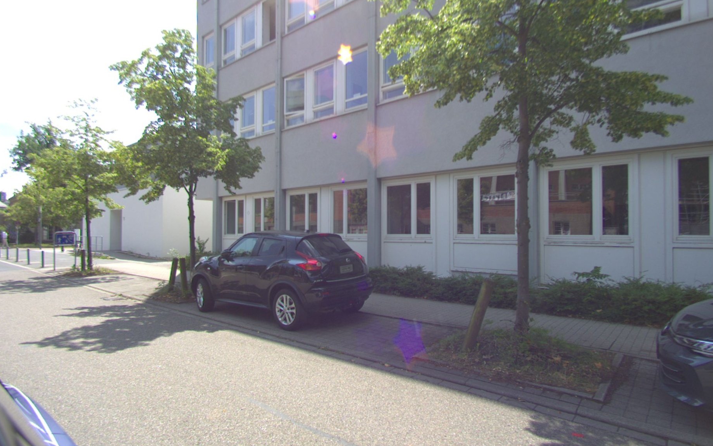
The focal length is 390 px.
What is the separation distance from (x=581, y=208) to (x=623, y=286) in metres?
8.75

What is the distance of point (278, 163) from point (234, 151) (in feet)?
20.8

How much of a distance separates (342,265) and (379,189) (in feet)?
20.0

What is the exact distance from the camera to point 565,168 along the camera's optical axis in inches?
352

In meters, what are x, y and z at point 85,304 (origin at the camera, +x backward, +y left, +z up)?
(-8.71, 6.18, -1.81)

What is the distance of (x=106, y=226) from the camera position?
2817 centimetres

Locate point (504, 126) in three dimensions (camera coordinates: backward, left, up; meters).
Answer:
(-5.37, -2.03, 1.29)

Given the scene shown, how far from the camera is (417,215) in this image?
37.5 feet

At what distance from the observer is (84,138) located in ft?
48.4

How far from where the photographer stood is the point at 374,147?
12.0 metres

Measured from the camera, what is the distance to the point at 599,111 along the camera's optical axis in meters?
5.21

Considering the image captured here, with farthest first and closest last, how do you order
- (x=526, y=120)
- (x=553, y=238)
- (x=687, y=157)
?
(x=553, y=238)
(x=687, y=157)
(x=526, y=120)

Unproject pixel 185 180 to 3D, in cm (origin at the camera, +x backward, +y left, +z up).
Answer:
(-928, 413, 100)

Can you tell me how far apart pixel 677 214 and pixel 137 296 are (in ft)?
40.6

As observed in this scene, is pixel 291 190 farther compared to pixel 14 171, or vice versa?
pixel 14 171

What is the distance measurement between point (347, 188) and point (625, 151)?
303 inches

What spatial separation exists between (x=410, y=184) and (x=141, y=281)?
31.4ft

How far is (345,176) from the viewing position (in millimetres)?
12917

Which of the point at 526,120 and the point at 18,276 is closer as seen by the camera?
the point at 526,120

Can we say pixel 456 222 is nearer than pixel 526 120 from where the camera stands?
No

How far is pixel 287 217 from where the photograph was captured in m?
15.0

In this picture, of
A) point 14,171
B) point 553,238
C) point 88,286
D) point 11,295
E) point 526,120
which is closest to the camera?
point 526,120

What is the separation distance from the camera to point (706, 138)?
7.29 m
